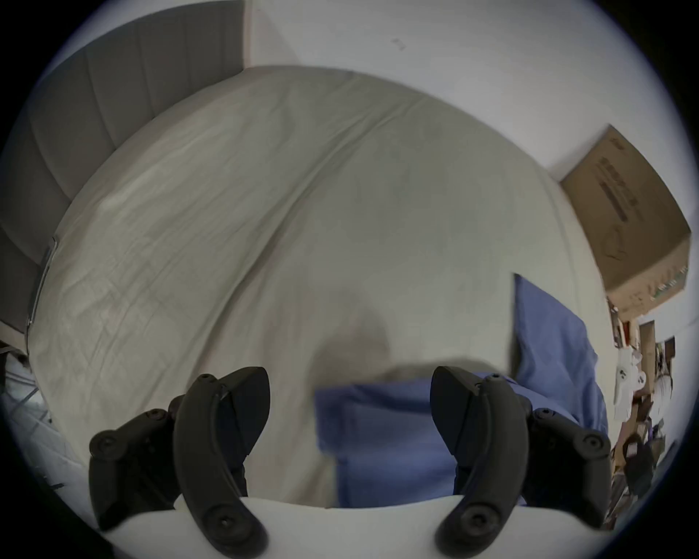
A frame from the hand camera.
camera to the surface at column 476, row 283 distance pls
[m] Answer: 0.188 m
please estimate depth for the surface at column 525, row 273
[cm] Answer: 21.5 cm
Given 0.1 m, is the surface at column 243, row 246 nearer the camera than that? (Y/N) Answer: N
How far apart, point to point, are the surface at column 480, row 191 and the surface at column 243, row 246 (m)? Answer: 0.333 m
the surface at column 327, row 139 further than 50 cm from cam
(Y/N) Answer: N
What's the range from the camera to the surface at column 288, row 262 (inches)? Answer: 6.3 in
